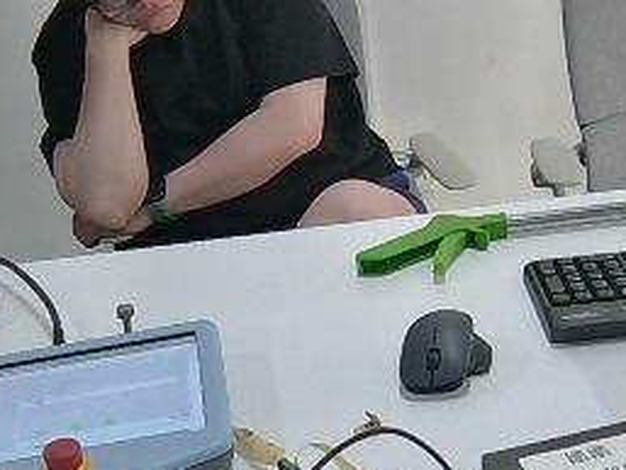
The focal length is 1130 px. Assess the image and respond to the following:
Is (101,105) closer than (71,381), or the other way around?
(71,381)

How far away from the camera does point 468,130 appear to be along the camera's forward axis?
2532mm

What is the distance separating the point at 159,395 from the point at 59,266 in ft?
1.254

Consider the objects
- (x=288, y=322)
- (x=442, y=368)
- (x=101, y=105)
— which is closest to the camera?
(x=442, y=368)

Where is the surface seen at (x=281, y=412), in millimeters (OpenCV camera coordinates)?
(-26, 145, 908)

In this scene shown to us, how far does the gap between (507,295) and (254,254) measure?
28.9 cm

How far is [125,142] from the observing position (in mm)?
1571

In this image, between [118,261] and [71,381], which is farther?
[118,261]

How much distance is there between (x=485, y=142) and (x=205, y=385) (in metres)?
1.741

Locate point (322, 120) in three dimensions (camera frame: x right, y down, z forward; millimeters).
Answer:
(13, -161, 1636)

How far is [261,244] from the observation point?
4.022 ft

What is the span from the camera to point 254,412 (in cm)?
91.3

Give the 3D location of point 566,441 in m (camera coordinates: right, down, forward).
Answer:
(0.161, 0.132, 0.718)

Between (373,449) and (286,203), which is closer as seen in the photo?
(373,449)

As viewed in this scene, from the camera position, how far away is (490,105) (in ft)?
8.244

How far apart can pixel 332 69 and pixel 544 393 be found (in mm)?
822

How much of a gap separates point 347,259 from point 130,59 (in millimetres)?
589

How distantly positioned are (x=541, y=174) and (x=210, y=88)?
1.626ft

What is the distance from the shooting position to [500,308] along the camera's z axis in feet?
3.383

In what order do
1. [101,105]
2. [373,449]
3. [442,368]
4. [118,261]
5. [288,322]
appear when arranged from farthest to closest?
[101,105], [118,261], [288,322], [442,368], [373,449]

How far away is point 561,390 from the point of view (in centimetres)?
89.6

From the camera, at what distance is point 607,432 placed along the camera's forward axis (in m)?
0.722

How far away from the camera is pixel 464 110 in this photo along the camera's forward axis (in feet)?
8.244
